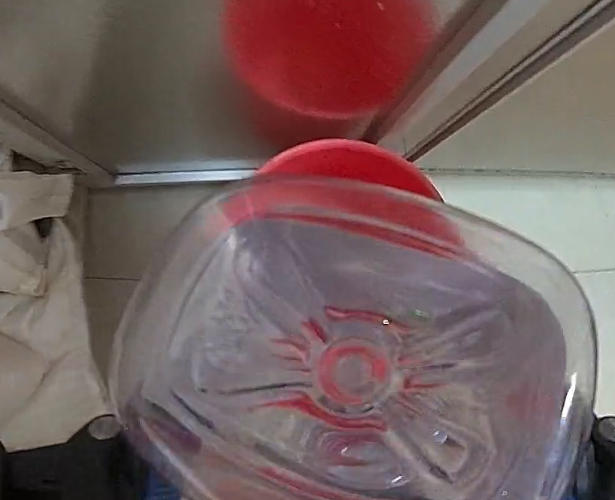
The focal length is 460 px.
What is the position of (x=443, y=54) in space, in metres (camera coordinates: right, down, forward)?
(0.090, -0.131, 0.279)

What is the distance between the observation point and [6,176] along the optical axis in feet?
1.27

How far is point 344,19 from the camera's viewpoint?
23.9cm

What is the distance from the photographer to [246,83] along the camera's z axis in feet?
1.09

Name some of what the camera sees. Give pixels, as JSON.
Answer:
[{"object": "bottle", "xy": [349, 378]}]

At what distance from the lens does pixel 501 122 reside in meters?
0.43

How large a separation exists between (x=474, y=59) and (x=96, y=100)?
0.29 m

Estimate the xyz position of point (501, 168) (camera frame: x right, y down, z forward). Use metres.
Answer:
(0.294, -0.122, 0.647)

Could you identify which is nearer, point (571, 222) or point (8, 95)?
point (8, 95)

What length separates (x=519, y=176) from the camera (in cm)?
67.2

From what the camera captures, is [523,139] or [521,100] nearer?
[521,100]

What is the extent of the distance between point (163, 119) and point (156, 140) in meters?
0.07

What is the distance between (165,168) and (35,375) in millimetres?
302

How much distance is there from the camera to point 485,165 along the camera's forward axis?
2.073ft

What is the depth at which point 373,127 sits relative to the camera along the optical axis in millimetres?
449

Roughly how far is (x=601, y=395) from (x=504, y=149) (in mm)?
501

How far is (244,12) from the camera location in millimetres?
226

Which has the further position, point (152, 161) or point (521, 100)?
point (152, 161)
